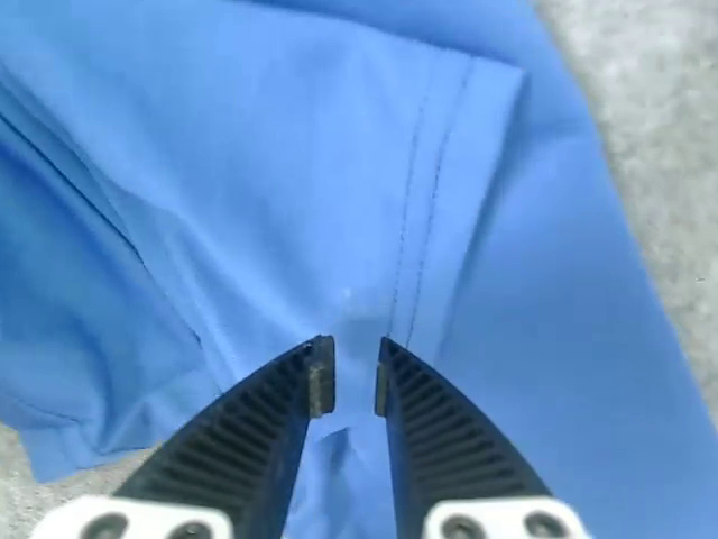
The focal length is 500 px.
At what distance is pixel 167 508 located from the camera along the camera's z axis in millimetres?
74

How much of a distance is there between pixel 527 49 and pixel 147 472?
0.112m

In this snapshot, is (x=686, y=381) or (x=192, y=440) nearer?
(x=192, y=440)

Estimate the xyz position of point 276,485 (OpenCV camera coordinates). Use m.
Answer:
(-0.017, 0.039, 0.091)

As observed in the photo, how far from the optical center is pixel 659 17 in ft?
0.378

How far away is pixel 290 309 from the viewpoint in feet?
0.446

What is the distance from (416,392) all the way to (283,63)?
8.0 centimetres

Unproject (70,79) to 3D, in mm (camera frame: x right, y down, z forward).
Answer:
(-70, -44, 118)

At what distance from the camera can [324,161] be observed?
124mm

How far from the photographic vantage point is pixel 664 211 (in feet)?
0.452

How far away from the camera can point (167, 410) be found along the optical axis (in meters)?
0.151

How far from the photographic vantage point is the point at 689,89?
4.82 inches

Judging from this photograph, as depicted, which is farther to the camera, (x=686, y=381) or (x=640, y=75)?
(x=686, y=381)

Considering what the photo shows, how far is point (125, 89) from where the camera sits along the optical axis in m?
0.119

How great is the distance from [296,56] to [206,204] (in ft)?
0.138

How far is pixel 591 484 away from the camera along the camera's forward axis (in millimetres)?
161

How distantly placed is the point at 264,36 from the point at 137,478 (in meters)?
0.092

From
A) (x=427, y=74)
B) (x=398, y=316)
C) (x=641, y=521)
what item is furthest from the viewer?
(x=641, y=521)

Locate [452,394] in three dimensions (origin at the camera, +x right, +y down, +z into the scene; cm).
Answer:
(1.7, 2.6, 10.7)

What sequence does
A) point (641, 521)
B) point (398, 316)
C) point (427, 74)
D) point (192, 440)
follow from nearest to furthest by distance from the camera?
point (192, 440) < point (427, 74) < point (398, 316) < point (641, 521)

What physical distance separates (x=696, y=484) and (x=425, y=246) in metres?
0.128

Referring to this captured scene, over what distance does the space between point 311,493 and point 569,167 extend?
0.119 metres

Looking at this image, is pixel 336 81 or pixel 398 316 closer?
pixel 336 81
